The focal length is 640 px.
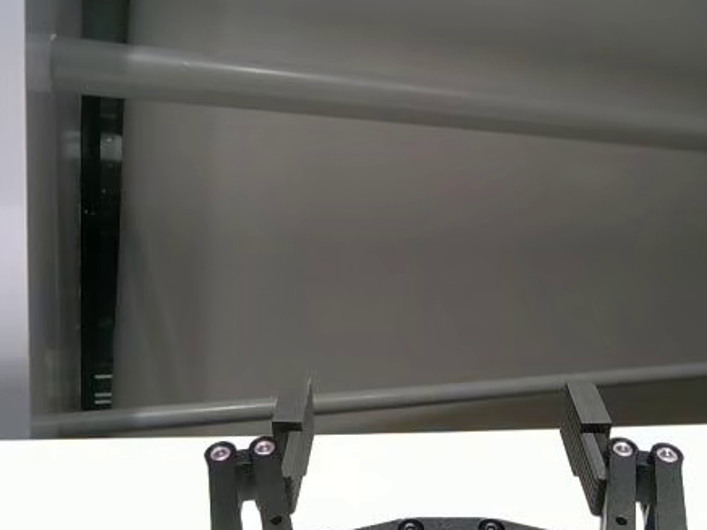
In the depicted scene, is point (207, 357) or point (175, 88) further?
point (207, 357)

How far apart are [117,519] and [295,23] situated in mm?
610

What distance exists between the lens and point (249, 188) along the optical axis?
0.811 meters

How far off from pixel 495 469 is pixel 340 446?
0.103 meters

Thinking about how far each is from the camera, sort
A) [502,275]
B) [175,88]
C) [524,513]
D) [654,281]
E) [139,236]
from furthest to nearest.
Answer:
[654,281]
[502,275]
[139,236]
[175,88]
[524,513]

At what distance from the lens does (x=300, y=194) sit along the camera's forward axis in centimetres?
82.9

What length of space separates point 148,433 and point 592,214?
70.1cm

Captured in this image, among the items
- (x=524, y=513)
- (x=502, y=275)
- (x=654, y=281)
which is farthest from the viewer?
(x=654, y=281)

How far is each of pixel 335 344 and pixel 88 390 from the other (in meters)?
0.329

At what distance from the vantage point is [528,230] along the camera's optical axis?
0.942 metres

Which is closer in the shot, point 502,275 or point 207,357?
point 207,357

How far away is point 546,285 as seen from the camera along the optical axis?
0.982m

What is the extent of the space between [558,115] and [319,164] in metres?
0.311

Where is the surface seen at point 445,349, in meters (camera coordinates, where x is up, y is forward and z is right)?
(-0.128, 0.965, 0.141)

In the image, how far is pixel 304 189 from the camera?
2.720 ft

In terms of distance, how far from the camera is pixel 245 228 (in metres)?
0.824

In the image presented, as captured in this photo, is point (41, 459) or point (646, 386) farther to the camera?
point (646, 386)

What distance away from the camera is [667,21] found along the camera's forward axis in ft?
2.985

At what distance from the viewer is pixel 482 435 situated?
0.456m

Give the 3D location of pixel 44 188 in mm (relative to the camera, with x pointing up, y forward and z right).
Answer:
(59, 494, -232)

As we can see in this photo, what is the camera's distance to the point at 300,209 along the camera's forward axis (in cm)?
83.5

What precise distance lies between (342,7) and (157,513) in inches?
25.01

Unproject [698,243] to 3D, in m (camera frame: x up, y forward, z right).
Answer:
(0.037, 1.049, 0.596)
